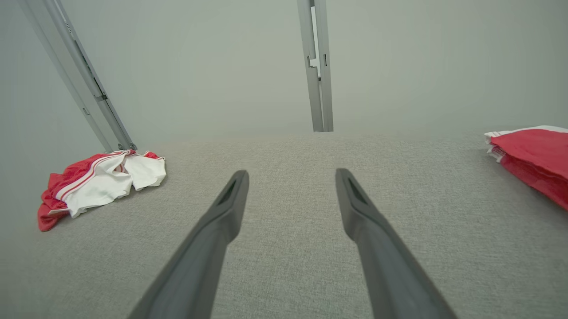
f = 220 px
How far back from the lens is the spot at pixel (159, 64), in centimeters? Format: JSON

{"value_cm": 86.8}

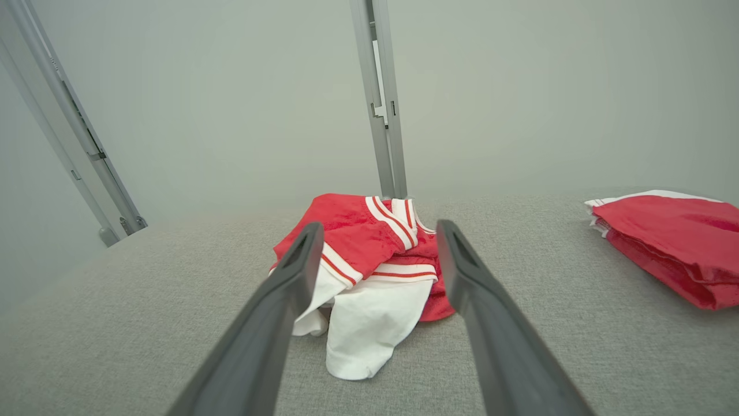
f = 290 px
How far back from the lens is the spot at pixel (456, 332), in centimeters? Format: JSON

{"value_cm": 23.9}

